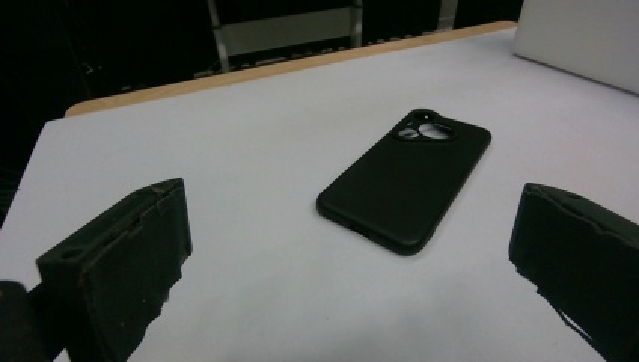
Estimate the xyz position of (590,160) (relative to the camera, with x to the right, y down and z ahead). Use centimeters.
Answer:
(21.7, -1.6, 25.9)

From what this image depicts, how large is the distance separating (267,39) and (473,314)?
68.12 inches

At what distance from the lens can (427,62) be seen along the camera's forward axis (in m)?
0.439

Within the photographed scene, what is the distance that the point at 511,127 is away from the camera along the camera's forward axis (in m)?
0.302

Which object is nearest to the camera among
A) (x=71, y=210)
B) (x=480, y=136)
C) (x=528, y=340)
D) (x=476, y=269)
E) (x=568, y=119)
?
(x=528, y=340)

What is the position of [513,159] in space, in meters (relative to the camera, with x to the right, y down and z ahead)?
(0.158, -0.018, 0.263)

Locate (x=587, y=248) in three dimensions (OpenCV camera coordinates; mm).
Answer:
(58, 15, 70)

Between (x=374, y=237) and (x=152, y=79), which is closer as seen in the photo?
(x=374, y=237)

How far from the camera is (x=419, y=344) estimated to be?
6.00 inches

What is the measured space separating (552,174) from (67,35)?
137.9cm

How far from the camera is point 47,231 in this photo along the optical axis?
21.8 cm

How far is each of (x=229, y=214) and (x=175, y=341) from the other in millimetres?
87

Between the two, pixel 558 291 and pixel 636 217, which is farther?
pixel 636 217

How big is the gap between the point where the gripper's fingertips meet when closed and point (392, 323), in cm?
8.4

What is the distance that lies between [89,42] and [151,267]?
2.060 meters

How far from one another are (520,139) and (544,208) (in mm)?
244

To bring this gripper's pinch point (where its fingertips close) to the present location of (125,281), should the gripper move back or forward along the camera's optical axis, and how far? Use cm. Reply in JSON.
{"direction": "back", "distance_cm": 4.9}

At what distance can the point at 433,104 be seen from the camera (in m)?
0.344

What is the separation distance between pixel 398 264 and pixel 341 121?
173 mm

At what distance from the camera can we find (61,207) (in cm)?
23.7

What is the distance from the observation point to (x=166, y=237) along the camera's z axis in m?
0.078

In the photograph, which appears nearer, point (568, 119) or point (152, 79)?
point (568, 119)

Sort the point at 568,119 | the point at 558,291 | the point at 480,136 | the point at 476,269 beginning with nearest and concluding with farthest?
1. the point at 558,291
2. the point at 476,269
3. the point at 480,136
4. the point at 568,119

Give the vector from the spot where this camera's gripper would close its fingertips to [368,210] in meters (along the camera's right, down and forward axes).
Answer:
(0.022, 0.012, 0.097)

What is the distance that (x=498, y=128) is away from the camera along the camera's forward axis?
301 mm

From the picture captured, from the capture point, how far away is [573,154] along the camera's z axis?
0.871 ft

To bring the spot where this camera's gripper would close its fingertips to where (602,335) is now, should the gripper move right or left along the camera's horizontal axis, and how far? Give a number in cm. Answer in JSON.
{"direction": "right", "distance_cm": 4.9}
